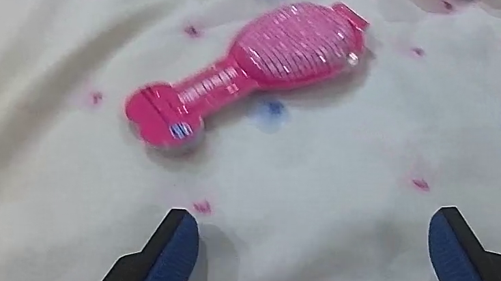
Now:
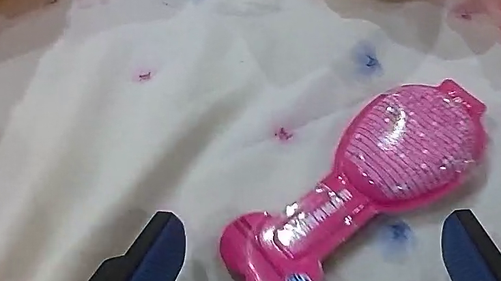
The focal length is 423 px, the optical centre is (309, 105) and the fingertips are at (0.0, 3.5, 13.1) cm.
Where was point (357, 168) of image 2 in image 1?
[246, 54]
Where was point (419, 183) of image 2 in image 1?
[295, 68]
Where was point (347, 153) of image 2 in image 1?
[240, 43]
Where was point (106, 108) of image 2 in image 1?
[56, 12]
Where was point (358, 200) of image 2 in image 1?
[242, 77]
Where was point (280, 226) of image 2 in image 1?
[175, 93]
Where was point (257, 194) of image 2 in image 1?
[164, 72]
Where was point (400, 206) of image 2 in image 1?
[277, 86]
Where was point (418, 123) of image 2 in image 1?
[303, 26]
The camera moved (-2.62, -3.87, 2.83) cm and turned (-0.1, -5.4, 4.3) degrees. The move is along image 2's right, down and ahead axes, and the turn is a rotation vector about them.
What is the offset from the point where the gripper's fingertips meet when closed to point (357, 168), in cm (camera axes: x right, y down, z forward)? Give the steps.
Match in image 1: (246, 54)
Lens distortion: small
With the camera's turn undone = (246, 54) rotated by (0.1, 5.4, -4.3) degrees = (283, 57)
Shift in y = 57 − 168 = -111 px
Pixels from centre = 57 − 105 = -48 px
Depth = (focal length × move down − pixels from centre × move ahead) / shift = (423 × (-3.87) − (-48) × 2.83) / (-111) = (-1637.01 − (-135.84)) / (-111) = -1501.17 / (-111) = 13.5 cm
Right of the camera = (x − centre x) × depth / focal length = (357 − 309) × 13.5 / 423 = 1.5 cm
Down from the camera = (y − centre y) × depth / focal length = (168 − 105) × 13.5 / 423 = 2.0 cm
Offset = (right, down, depth) − fingertips = (1.5, 2.0, 13.5) − (0.0, 3.5, 13.1) = (1.5, -1.5, 0.4) cm
Would the fingertips close on that exact spot? maybe
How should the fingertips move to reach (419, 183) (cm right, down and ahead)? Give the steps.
Match in image 1: (295, 68)
Lens distortion: small
With the camera's turn undone = (295, 68) rotated by (0.1, 5.4, -4.3) degrees = (332, 67)
Shift in y = 67 − 183 = -116 px
Pixels from centre = 67 − 105 = -38 px
Depth = (focal length × move down − pixels from centre × move ahead) / shift = (423 × (-3.87) − (-38) × 2.83) / (-116) = (-1637.01 − (-107.54)) / (-116) = -1529.47 / (-116) = 13.2 cm
Right of the camera ≈ 3.6 cm
Down from the camera ≈ 2.5 cm
Offset = (right, down, depth) − fingertips = (3.6, 2.5, 13.2) − (0.0, 3.5, 13.1) = (3.6, -1.0, 0.1) cm
Would the fingertips close on that exact spot? maybe
